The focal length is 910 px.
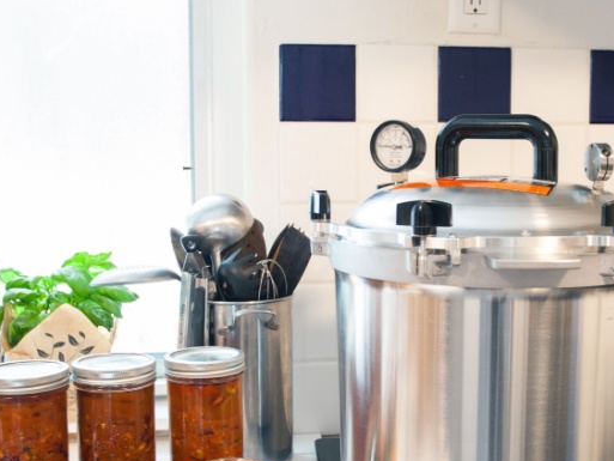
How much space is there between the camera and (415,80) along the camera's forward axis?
1.24 meters

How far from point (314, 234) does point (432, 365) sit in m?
0.20

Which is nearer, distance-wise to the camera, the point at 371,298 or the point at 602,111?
the point at 371,298

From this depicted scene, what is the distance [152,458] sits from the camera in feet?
3.17

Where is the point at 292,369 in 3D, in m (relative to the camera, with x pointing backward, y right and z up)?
(-1.24, -0.02, -0.19)

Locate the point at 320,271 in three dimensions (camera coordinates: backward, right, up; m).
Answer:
(-1.26, 0.02, -0.06)

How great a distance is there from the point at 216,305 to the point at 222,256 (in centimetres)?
6

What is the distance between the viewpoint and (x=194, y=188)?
1393 mm

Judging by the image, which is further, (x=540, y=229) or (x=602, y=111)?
(x=602, y=111)

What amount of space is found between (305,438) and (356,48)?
54 centimetres

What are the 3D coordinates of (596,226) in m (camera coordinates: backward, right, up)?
(-0.74, 0.24, 0.00)

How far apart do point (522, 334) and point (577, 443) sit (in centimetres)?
12

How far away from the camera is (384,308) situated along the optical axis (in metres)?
0.79

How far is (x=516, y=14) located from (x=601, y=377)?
0.64 m

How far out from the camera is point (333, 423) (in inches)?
50.2

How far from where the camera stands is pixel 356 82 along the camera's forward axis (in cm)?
124

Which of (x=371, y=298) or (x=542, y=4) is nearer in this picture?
(x=371, y=298)

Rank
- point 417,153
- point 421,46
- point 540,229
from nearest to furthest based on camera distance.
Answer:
point 540,229 → point 417,153 → point 421,46

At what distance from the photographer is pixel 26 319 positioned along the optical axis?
1218 millimetres

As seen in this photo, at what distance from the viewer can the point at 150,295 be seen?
1420mm

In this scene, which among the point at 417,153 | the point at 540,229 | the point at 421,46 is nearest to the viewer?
the point at 540,229

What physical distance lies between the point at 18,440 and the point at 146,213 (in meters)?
0.57

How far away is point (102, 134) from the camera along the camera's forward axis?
1.41m
